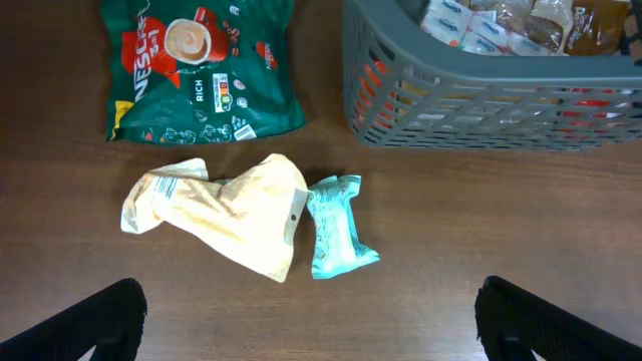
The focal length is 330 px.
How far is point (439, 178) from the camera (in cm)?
45.0
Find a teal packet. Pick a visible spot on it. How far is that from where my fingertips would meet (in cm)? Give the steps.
Where the fingertips would meet: pixel (319, 296), depth: about 9.5 cm
Teal packet: pixel (342, 255), depth: about 37.6 cm
Ahead = object depth - fingertip depth = 37.6 - 9.5 = 28.1 cm
Right of the fingertips: about 2.4 cm
Down from the fingertips: about 5.2 cm
Straight-line distance = sqrt(ahead^2 + right^2 + down^2) = sqrt(28.1^2 + 2.4^2 + 5.2^2) = 28.7 cm
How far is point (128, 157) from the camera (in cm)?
41.3
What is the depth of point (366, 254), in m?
0.39
